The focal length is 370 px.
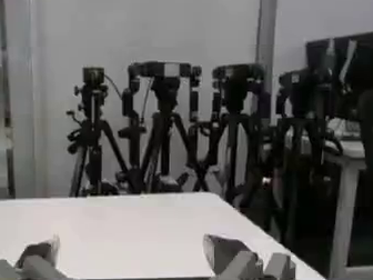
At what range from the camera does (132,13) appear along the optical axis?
1.707m

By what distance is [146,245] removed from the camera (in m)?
0.493

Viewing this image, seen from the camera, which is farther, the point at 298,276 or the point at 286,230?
the point at 286,230

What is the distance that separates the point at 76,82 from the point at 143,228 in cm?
125.0

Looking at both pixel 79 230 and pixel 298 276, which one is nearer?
pixel 298 276

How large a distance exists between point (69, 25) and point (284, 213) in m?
1.203

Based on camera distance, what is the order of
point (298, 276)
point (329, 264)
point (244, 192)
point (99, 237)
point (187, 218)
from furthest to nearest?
point (329, 264) > point (244, 192) > point (187, 218) > point (99, 237) > point (298, 276)

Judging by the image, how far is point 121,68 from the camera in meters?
1.720

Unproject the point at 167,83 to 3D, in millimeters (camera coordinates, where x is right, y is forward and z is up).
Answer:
(-74, 1332, 197)

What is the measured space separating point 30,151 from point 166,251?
1.233m

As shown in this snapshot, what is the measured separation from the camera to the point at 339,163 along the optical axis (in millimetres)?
1448

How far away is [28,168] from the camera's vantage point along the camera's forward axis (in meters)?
1.511

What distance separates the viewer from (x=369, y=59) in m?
1.519

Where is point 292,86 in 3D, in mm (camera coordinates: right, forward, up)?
(397, 1514, 202)

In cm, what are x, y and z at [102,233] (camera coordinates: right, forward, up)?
(-12.4, 52.3, -13.8)

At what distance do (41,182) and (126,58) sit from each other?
70.3 cm

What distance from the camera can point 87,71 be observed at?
116.1 cm

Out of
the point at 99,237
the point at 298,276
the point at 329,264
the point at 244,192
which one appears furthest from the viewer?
the point at 329,264

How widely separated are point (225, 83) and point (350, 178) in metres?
0.563

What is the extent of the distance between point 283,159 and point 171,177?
440 millimetres

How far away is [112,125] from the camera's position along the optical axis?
169.2cm

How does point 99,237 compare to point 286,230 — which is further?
point 286,230

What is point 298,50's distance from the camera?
1972 mm
